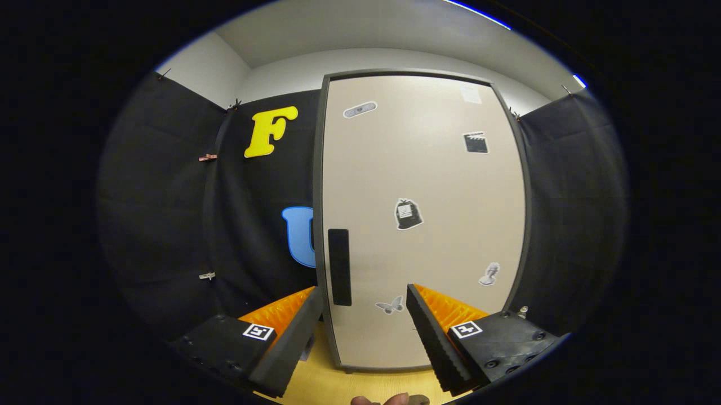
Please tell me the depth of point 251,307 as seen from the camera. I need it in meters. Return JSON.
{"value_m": 0.682}
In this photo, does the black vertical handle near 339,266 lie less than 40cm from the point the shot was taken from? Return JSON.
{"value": true}
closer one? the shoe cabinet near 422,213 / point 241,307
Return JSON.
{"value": "shoe cabinet near 422,213"}
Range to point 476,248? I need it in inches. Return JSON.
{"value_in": 10.1}
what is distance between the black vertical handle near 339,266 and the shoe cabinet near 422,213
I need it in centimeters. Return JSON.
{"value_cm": 16.2}
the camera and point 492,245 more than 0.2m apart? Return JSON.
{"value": true}
